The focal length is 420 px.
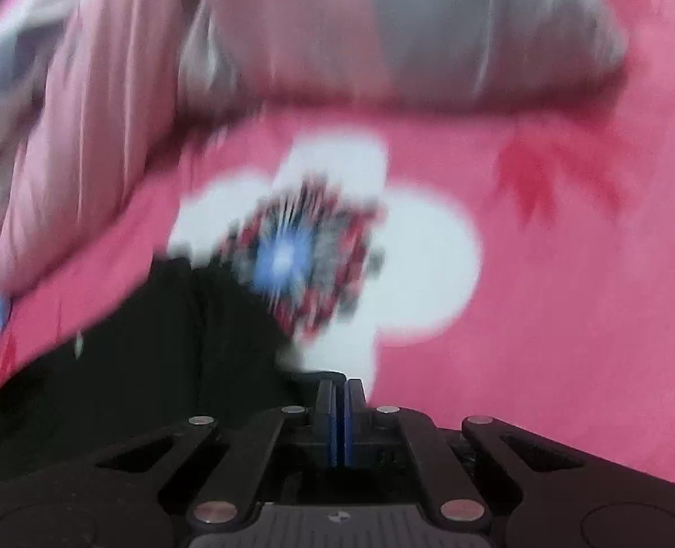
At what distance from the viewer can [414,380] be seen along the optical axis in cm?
19.3

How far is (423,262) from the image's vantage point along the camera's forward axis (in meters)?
0.230

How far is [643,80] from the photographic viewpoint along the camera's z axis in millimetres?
247

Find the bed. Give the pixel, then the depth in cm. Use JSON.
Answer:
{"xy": [598, 325], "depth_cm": 17.2}

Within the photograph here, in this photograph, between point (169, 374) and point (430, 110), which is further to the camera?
point (430, 110)

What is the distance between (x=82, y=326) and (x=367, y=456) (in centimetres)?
32.2

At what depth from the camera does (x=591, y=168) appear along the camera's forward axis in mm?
223

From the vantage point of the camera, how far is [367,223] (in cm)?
26.1

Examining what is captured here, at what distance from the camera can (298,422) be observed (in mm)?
96

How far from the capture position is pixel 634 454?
0.131m

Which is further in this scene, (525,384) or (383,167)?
(383,167)

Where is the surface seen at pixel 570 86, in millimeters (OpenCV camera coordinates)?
(154, -127, 231)

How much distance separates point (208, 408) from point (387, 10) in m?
0.256

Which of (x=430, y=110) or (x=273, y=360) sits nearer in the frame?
(x=273, y=360)

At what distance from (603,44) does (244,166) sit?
0.957 feet

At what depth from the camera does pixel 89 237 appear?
0.389 m

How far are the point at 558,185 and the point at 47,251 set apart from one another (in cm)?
46.8

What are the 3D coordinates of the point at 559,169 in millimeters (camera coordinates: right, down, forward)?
(137, -66, 232)
